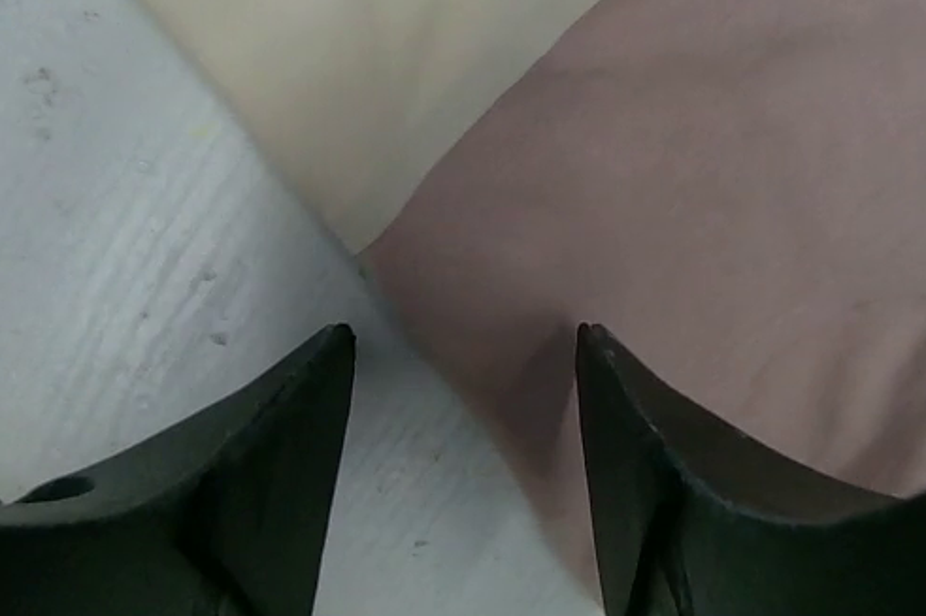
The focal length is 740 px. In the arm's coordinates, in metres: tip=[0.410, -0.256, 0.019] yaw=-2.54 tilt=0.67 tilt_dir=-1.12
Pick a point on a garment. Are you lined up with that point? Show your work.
Garment: at (793, 159)
Where the gripper would land, going straight down: (463, 325)
Error right in the picture ≈ 0.071 m
Error up in the picture ≈ 0.035 m
Picture right, in the arm's axes = (cos(yaw), sin(yaw)) = (cos(-2.54), sin(-2.54)) = (-0.824, -0.566)
Picture up, in the arm's axes = (-sin(yaw), cos(yaw)) = (0.566, -0.824)
Move = error right × picture right + error up × picture up = 0.071 × (-0.824, -0.566) + 0.035 × (0.566, -0.824) = (-0.039, -0.069) m
Target = tip + move = (0.410, -0.256) + (-0.039, -0.069) = (0.371, -0.325) m
Distance to move = √((-0.039)² + (-0.069)²) = 0.079 m
Lined up (within 0.02 m)? 0.079 ≥ 0.02, so no
